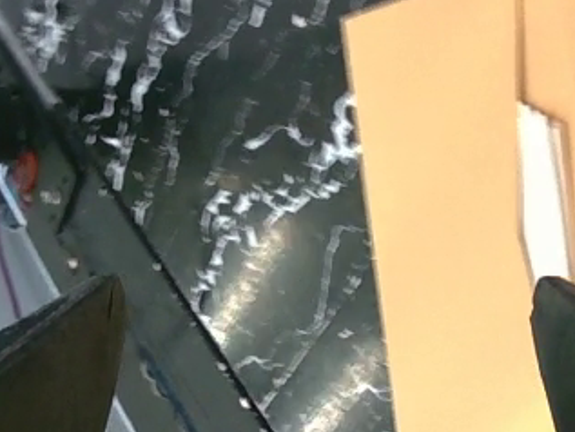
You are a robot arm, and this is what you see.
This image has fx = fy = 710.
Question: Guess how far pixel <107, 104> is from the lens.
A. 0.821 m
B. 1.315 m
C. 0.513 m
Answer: C. 0.513 m

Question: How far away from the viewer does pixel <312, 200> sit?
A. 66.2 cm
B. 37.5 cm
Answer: B. 37.5 cm

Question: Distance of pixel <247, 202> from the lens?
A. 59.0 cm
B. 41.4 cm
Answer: B. 41.4 cm

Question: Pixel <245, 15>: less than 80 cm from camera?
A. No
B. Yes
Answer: B. Yes

